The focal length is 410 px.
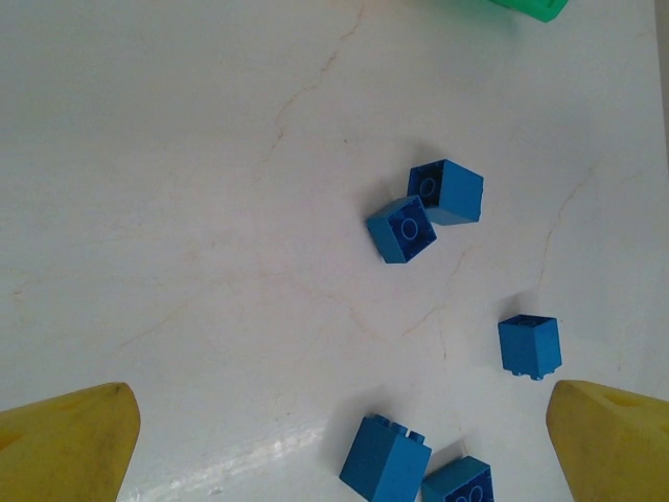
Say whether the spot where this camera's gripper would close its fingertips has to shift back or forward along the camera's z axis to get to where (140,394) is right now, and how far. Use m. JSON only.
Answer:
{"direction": "forward", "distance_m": 0.093}

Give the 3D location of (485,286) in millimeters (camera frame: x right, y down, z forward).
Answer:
(118, 28, 321)

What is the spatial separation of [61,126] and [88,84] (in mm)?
23

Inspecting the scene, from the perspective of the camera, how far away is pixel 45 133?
171 millimetres

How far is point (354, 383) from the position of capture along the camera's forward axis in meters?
0.25

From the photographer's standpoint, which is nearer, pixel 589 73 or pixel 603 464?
pixel 603 464

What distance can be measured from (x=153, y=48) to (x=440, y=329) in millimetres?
244

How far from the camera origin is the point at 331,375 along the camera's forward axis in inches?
9.56

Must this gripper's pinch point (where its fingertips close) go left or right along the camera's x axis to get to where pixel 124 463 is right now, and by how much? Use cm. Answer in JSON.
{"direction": "left", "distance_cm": 4.8}

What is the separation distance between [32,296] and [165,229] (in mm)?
59

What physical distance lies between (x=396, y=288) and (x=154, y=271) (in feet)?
0.49

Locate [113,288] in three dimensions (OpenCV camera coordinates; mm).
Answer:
(-99, 17, 183)

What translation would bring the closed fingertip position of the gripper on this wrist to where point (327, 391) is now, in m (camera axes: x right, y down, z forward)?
(-0.006, 0.048, 0.147)

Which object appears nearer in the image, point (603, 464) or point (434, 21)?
point (603, 464)

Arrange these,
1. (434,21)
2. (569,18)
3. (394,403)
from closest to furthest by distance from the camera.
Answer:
(394,403)
(434,21)
(569,18)

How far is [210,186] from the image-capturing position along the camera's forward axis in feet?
0.68

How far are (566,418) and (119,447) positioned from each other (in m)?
0.10

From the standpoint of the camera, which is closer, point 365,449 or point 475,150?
point 365,449

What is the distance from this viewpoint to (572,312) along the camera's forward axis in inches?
15.32

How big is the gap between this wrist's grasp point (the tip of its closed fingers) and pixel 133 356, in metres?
0.13

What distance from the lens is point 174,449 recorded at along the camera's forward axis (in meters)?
0.19

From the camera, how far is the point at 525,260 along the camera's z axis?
1.153ft

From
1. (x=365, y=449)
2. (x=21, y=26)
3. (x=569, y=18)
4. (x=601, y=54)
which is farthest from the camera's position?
(x=601, y=54)

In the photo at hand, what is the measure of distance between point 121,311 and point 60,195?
0.184ft

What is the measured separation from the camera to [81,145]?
0.18 m

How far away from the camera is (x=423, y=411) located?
0.28 meters

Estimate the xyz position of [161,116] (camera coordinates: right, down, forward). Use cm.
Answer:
(-8.3, -6.4, 19.6)
